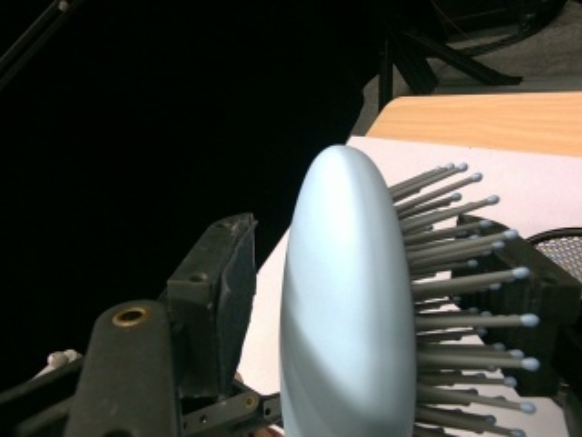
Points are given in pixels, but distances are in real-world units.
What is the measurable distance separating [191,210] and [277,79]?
0.51m

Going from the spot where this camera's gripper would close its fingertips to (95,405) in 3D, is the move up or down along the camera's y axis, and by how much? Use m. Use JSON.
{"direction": "down", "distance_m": 0.019}

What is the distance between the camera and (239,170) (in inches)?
50.27

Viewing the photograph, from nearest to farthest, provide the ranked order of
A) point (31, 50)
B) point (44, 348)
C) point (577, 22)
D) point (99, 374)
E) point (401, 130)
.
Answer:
point (99, 374) < point (401, 130) < point (31, 50) < point (44, 348) < point (577, 22)

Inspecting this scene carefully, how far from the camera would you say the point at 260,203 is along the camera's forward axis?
1.35 m

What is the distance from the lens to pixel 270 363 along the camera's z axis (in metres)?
0.45

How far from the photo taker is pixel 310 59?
1.37 meters

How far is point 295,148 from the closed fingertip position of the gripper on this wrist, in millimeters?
1313

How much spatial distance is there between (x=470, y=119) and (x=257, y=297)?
1.163 ft

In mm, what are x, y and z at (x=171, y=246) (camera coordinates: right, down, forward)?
(-346, 82, 1185)

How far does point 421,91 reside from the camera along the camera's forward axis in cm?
156.1

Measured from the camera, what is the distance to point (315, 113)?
1436 mm

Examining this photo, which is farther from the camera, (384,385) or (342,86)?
(342,86)

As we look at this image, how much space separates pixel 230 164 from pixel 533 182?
1001mm

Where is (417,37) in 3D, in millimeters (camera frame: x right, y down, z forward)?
(451, -646, 1375)

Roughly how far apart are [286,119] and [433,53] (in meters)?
0.59

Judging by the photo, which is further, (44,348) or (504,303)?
(44,348)

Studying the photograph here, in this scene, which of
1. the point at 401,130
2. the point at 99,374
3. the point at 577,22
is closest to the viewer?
the point at 99,374

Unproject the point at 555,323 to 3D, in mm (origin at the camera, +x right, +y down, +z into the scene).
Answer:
(47, 18, 66)

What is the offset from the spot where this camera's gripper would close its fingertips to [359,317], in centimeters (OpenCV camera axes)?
(-0.5, 1.0, -4.5)

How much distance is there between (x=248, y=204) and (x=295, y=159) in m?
0.24

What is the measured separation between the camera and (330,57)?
4.681 feet

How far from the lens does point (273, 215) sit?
138.3 cm

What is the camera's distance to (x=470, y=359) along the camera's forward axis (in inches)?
2.84

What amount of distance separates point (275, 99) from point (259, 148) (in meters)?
0.17

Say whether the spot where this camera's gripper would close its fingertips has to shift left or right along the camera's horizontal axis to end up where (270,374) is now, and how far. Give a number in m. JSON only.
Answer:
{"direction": "left", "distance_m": 0.039}

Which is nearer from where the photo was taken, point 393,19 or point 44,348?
point 44,348
